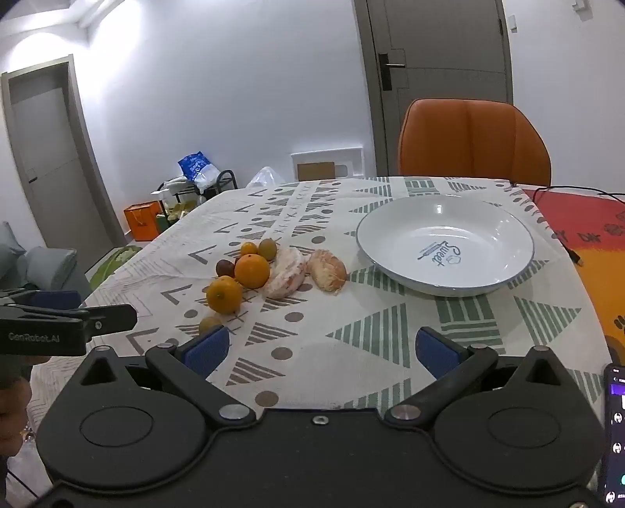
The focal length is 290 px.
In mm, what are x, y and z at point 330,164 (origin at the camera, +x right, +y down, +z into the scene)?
(58, -577, 1734)

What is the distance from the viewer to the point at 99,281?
6.095 feet

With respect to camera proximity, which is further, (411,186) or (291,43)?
(291,43)

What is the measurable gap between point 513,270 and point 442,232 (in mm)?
127

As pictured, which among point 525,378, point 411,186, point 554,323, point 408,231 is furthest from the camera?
point 411,186

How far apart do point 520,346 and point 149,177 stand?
2.65m

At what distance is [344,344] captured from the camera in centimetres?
24.2

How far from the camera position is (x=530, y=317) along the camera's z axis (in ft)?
0.72

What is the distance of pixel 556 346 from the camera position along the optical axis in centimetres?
18.5

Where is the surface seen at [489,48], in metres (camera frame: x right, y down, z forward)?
(0.961, -1.193, 1.124)

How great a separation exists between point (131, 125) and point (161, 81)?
0.51 metres

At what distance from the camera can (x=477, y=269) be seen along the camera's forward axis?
28.6cm

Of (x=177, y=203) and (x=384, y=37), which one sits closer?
(x=384, y=37)

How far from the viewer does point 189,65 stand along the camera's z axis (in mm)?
1554

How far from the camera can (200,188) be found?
181.9 cm

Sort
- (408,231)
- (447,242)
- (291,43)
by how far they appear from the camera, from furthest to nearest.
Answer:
(291,43), (408,231), (447,242)

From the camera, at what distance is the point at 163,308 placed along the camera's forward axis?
319mm

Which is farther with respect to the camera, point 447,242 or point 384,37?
point 384,37

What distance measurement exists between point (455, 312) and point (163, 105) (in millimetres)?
2330

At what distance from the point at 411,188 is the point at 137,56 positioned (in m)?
2.39

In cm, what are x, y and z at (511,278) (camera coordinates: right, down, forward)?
(16.9, 1.7, 21.8)

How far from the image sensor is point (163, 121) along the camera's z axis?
182.5 centimetres

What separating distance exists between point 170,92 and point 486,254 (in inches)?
88.76
